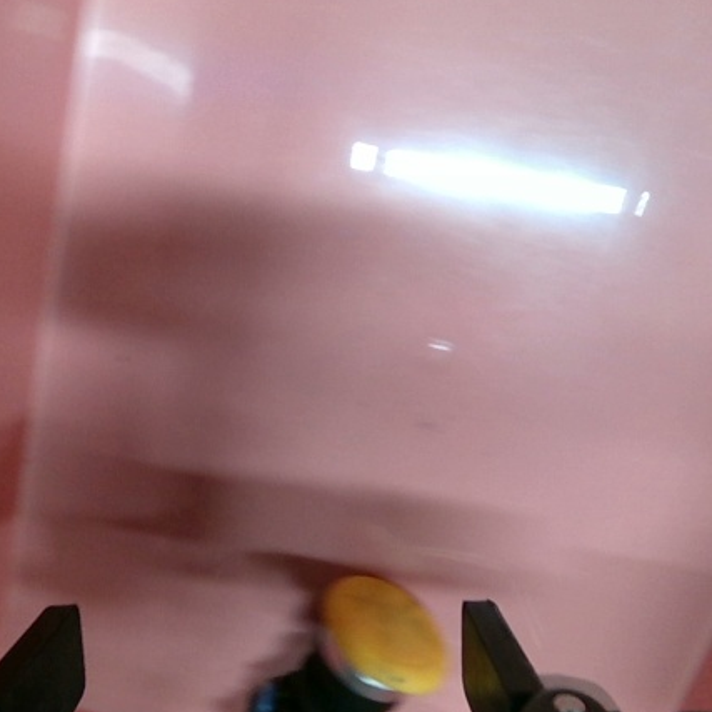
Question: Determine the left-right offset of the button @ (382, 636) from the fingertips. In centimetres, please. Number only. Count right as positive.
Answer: 3.0

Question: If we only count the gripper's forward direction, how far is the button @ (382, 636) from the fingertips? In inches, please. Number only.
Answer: 0.6

